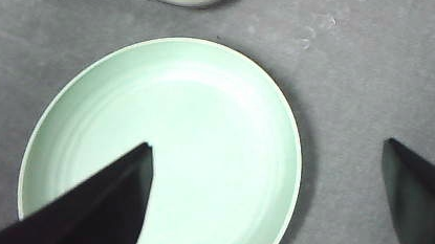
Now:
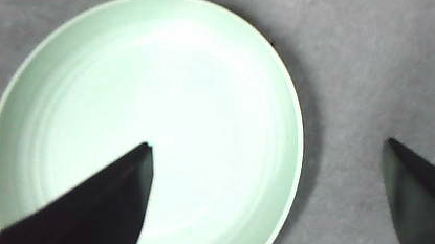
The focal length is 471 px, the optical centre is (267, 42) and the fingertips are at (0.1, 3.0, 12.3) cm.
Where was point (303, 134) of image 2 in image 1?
[301, 157]
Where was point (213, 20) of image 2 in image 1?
[223, 61]
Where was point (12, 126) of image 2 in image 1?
[43, 151]
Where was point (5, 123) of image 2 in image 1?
[37, 148]
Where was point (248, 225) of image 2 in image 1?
[250, 241]
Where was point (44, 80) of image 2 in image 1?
[74, 111]
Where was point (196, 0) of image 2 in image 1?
[210, 43]
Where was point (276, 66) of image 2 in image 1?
[278, 99]
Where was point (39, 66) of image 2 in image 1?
[70, 99]
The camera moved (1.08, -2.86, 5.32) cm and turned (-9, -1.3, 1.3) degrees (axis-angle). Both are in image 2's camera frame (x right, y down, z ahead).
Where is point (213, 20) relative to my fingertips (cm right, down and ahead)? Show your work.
Same point in image 1: (223, 61)
Lens distortion: small
With the camera's turn undone = (223, 61) rotated by (9, 1.3, -1.3) degrees = (233, -12)
Disparity in y = -12 - 20 = -32 px
Pixels from centre = -12 - 42 = -54 px
Depth = (focal length * move down - pixels from centre * move ahead) / disparity = (471 * (-2.86) - (-54) * 5.32) / (-32) = (-1347.06 - (-287.28)) / (-32) = -1059.78 / (-32) = 33.1 cm
Right of the camera = (x - centre x) * depth / focal length = (213 - 267) * 33.1 / 471 = -3.8 cm
Down from the camera = (y - centre y) * depth / focal length = (20 - 42) * 33.1 / 471 = -1.5 cm
Offset = (right, down, depth) - fingertips = (-3.8, -1.5, 33.1) - (0.1, 3.0, 12.3) = (-3.9, -4.5, 20.8) cm
Between the fingers? no
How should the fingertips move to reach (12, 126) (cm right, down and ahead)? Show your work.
Same point in image 1: (43, 151)
Lens distortion: small
With the camera's turn undone = (43, 151) rotated by (9, 1.3, -1.3) degrees = (63, 79)
Disparity in x = 63 - 12 = 51 px
Pixels from centre = 63 - 267 = -204 px
Depth = (focal length * move right - pixels from centre * move ahead) / disparity = (471 * 1.08 - (-204) * 5.32) / 51 = (508.68 - (-1085.28)) / 51 = 1593.96 / 51 = 31.3 cm
Right of the camera = (x - centre x) * depth / focal length = (12 - 267) * 31.3 / 471 = -16.9 cm
Down from the camera = (y - centre y) * depth / focal length = (126 - 42) * 31.3 / 471 = 5.6 cm
Offset = (right, down, depth) - fingertips = (-16.9, 5.6, 31.3) - (0.1, 3.0, 12.3) = (-17.0, 2.6, 19.0) cm
Between the fingers? no
